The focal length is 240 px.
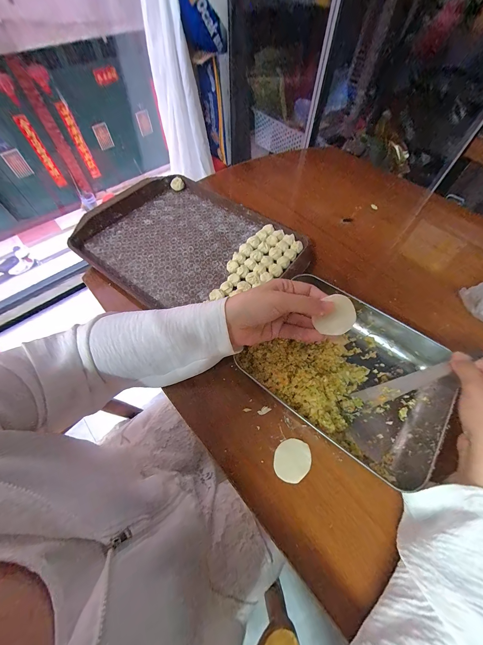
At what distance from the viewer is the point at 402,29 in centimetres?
67.5

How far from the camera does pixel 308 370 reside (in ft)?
0.99

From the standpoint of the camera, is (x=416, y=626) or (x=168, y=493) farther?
(x=168, y=493)

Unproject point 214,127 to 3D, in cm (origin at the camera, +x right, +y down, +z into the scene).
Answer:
(-13.2, -97.2, 118.8)

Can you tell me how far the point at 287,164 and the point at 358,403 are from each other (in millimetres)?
660

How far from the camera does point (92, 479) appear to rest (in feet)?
0.96

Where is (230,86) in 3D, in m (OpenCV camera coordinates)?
(-0.049, -1.060, 1.069)

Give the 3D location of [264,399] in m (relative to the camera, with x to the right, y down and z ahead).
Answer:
(0.031, 0.105, 0.326)

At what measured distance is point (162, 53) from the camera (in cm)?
102.1

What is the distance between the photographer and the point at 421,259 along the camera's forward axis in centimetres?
77.6

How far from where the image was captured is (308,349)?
0.32 m

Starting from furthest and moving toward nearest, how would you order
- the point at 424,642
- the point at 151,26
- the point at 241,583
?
the point at 151,26 > the point at 241,583 > the point at 424,642

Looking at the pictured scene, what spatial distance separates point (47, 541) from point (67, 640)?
0.07 metres

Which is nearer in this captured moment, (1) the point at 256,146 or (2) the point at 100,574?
(2) the point at 100,574

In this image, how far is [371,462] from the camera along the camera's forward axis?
287mm

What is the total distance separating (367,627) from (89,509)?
0.29 meters

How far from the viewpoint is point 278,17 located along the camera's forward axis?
2.736 feet

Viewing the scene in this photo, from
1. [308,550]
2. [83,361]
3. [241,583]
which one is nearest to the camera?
[308,550]

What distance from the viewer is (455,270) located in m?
0.73

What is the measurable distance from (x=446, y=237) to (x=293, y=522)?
857 millimetres

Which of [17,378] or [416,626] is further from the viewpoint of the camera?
[17,378]

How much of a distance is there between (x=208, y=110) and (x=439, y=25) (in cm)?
85.7

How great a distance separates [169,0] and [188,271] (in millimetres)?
1195
